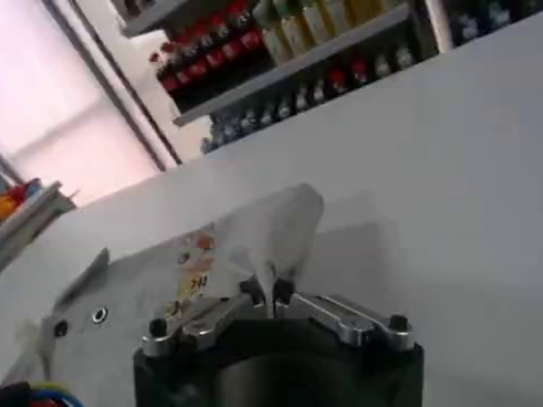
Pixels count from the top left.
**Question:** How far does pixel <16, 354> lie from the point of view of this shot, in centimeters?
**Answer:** 37.6 cm

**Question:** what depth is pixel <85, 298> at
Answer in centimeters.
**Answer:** 38.6 cm

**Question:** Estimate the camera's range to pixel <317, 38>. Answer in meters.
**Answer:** 1.168 m

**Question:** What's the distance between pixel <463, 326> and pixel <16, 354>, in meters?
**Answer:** 0.430 m

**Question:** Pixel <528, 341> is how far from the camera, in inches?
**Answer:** 6.3 in

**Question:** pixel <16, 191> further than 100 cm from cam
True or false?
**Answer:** true

